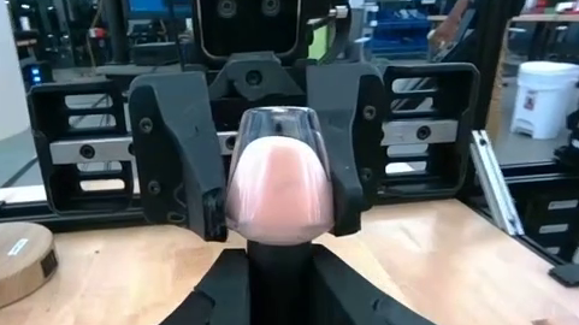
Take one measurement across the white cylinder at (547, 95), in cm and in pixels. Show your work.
Actual size: about 55.4 cm
Edge pixels: (541, 138), (552, 63)
Size in pixels = sqrt((552 - 541)^2 + (138 - 63)^2) = 76 px
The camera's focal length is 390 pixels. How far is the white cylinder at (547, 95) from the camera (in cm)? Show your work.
Distance = focal length * actual size / size in pixels = 390 * 55.4 / 76 = 284.3 cm
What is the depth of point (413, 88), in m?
0.173
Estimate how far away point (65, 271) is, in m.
0.448
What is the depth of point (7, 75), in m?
0.358
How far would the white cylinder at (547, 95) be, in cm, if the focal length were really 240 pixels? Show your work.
Distance = focal length * actual size / size in pixels = 240 * 55.4 / 76 = 174.9 cm
